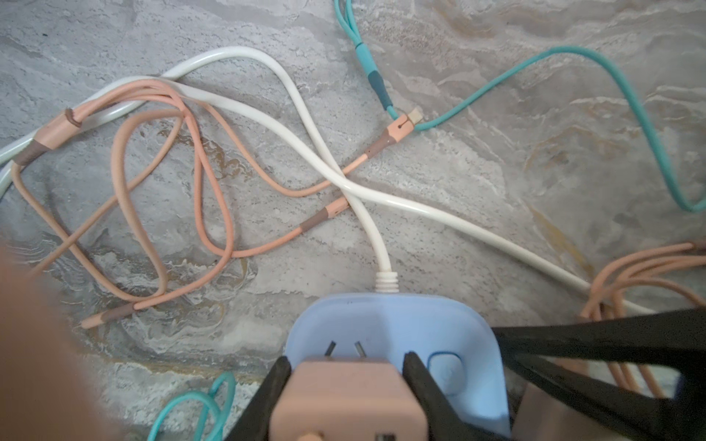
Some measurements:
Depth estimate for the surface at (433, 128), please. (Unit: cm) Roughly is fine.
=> 16 centimetres
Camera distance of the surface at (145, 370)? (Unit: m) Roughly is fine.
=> 0.14 metres
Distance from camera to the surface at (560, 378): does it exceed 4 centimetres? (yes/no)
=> Yes
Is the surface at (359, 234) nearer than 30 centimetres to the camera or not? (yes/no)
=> Yes
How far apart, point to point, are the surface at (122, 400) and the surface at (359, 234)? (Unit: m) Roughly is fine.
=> 0.16 metres
